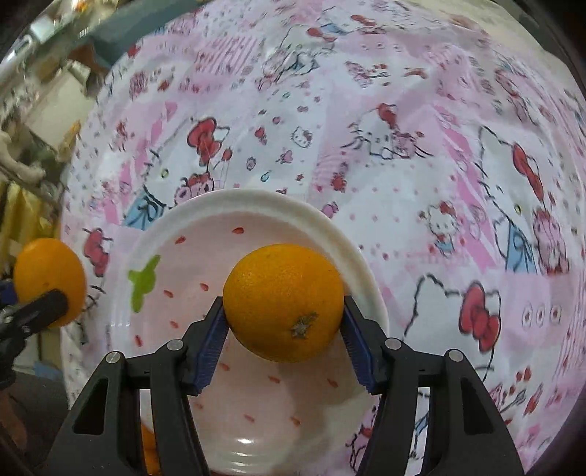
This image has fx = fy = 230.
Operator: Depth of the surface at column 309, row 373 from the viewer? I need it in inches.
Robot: It's 4.9 inches away.
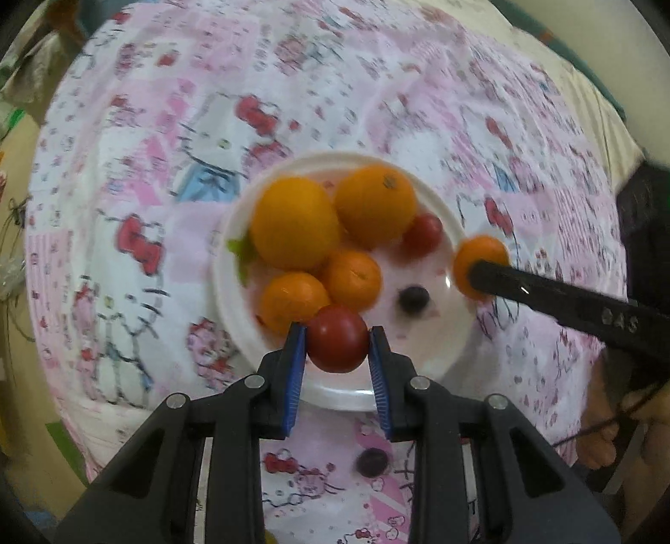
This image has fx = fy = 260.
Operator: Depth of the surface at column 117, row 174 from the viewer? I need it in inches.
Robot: It's 5.6 inches away.
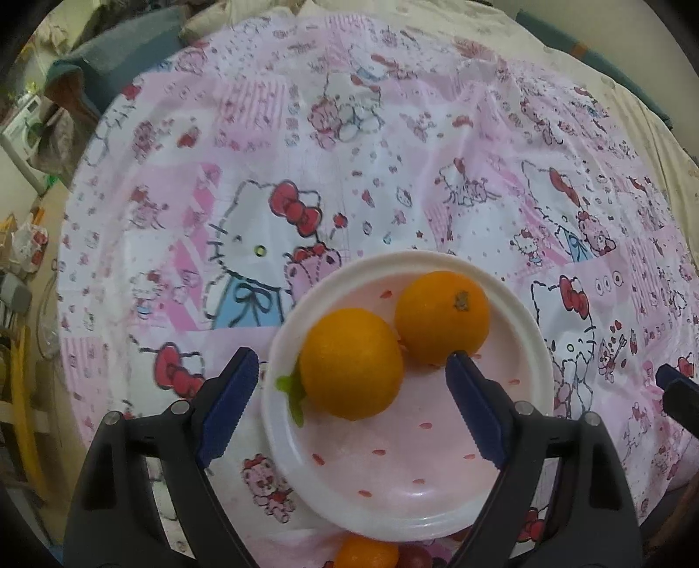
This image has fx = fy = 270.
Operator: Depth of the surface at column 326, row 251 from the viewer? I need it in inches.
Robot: It's 7.9 inches away.
